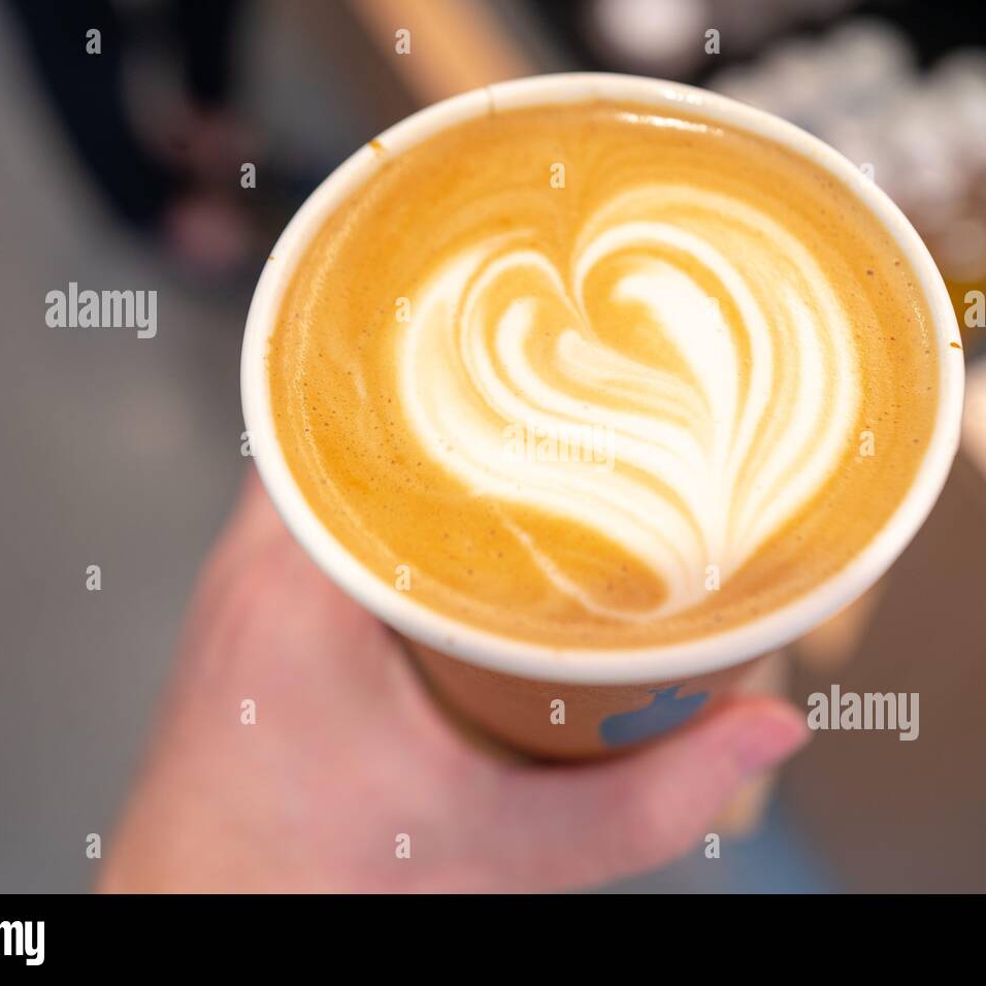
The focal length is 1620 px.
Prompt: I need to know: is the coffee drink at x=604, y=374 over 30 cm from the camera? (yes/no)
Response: no

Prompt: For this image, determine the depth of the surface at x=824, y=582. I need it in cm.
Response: The camera is 19 cm from the surface at x=824, y=582.

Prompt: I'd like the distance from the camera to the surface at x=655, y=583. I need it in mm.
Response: 196 mm, roughly.

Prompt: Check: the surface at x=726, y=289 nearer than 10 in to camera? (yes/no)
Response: yes

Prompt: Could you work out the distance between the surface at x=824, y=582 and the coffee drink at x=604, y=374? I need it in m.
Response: roughly 0.04 m

